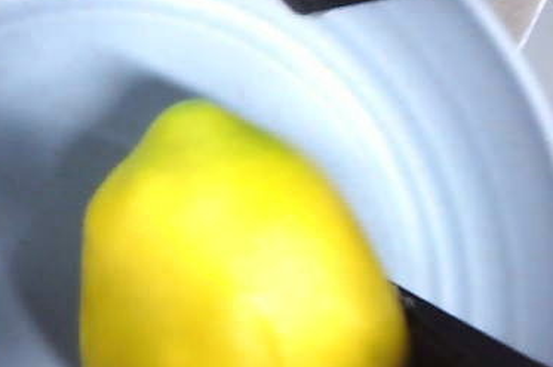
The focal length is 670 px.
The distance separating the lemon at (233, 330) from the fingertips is 0.029 m.
